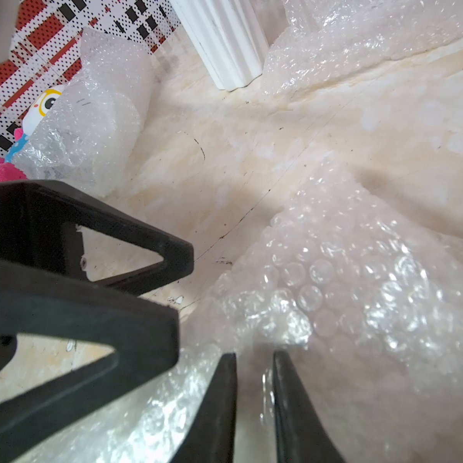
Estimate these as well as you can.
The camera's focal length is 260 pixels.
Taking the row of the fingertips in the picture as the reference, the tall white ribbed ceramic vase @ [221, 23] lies above it.
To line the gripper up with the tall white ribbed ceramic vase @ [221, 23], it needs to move 34 millimetres to the left.
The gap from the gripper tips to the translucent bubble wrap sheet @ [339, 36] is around 253 millimetres.
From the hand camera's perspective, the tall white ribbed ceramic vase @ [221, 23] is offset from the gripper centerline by 145 millimetres up.
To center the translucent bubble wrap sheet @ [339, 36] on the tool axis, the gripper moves 74 millimetres to the right and 126 millimetres up.
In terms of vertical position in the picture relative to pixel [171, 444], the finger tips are further up.
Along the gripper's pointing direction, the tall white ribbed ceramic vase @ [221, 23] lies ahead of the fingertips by 267 millimetres.
